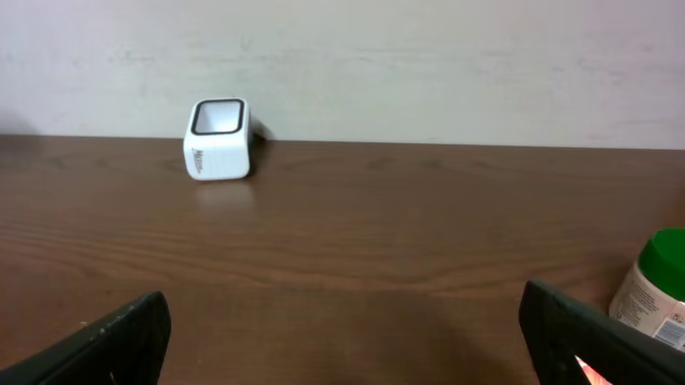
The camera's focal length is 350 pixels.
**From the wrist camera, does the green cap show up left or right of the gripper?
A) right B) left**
A

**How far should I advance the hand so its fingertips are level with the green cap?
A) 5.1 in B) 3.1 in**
A

